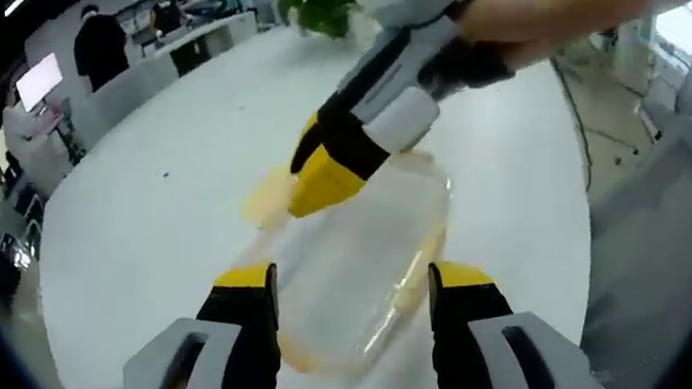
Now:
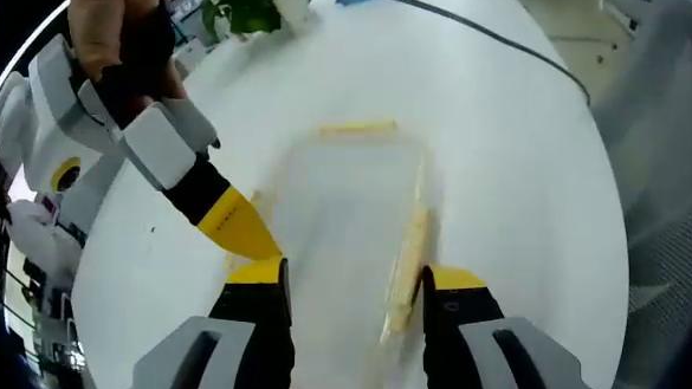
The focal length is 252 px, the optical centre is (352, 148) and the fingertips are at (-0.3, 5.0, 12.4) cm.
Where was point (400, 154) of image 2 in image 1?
[428, 185]
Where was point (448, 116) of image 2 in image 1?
[475, 166]
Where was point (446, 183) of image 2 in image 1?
[450, 225]
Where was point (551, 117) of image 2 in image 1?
[557, 195]
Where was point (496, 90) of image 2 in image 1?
[519, 157]
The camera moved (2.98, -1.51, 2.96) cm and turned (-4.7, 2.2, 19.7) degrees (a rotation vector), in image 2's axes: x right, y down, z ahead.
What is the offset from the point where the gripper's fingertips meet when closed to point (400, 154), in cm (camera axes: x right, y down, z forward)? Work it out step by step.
Match in image 1: (428, 185)
Lens distortion: too large to triangulate
Depth ≈ 23.5 cm
Right of the camera = (x - centre x) × depth / focal length = (400 - 352) × 23.5 / 252 = 4.5 cm
Down from the camera = (y - centre y) × depth / focal length = (154 - 148) × 23.5 / 252 = 0.6 cm
Offset = (right, down, depth) - fingertips = (4.5, 0.6, 23.5) - (-0.3, 5.0, 12.4) = (4.8, -4.4, 11.1) cm
If I closed now, would that point be between the fingertips? no
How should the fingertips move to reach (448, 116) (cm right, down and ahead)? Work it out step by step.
Match in image 1: (475, 166)
Lens distortion: too large to triangulate
Depth ≈ 24.1 cm
Right of the camera ≈ 9.7 cm
Down from the camera ≈ -3.2 cm
Offset = (right, down, depth) - fingertips = (9.7, -3.2, 24.1) - (-0.3, 5.0, 12.4) = (10.0, -8.2, 11.7) cm
If I closed now, would that point be between the fingertips? no
